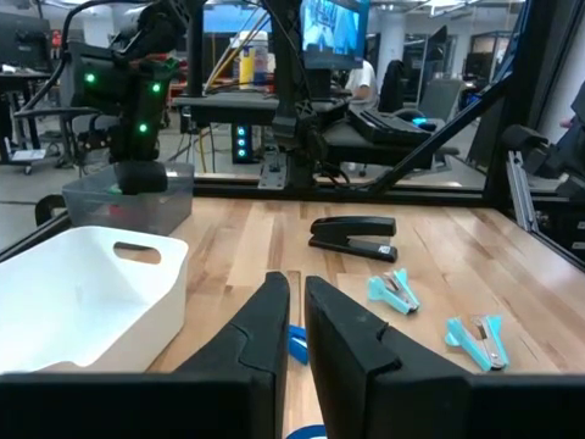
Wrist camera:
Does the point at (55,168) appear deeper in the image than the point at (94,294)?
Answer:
yep
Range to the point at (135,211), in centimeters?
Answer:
approx. 51.5 cm
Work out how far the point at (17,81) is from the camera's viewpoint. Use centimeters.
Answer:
approx. 274.0 cm
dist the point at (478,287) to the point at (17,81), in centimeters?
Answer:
approx. 336.6 cm
